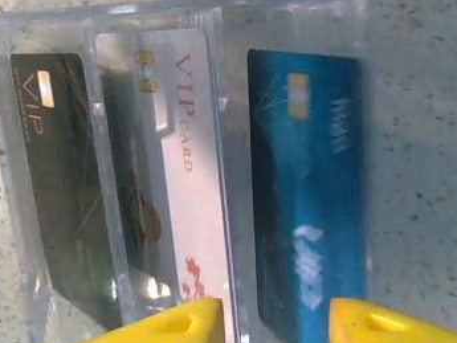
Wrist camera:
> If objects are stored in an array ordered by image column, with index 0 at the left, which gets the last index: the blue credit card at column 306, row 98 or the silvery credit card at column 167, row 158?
The blue credit card.
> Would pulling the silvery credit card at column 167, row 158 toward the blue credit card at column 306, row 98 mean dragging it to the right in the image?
Yes.
